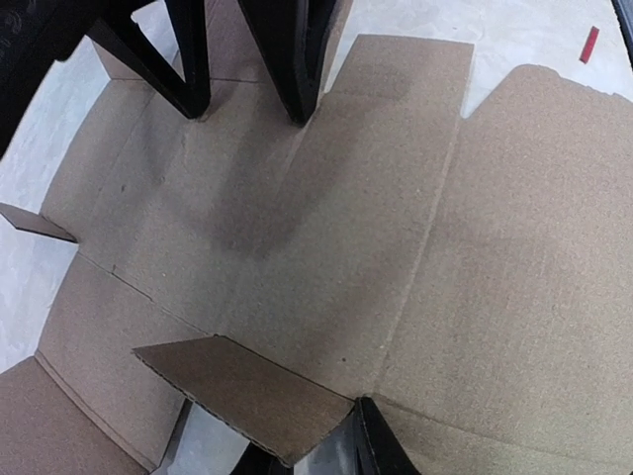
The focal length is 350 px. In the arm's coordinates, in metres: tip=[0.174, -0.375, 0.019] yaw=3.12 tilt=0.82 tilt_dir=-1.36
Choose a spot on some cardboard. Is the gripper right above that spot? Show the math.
Cardboard: at (284, 413)
Spot straight below the gripper: (321, 411)
Error right in the picture ≈ -0.005 m
Error up in the picture ≈ 0.003 m
Picture right, in the arm's axes = (cos(yaw), sin(yaw)) = (cos(3.12), sin(3.12)) = (-1.000, 0.022)
Picture up, in the arm's axes = (-sin(yaw), cos(yaw)) = (-0.022, -1.000)
Move = error right × picture right + error up × picture up = -0.005 × (-1.000, 0.022) + 0.003 × (-0.022, -1.000) = (0.005, -0.003) m
Goal = tip + move = (0.174, -0.375) + (0.005, -0.003) = (0.179, -0.378) m
Distance to move = √(0.005² + (-0.003)²) = 0.006 m
Lined up (within 0.02 m)? 0.006 < 0.02, so yes
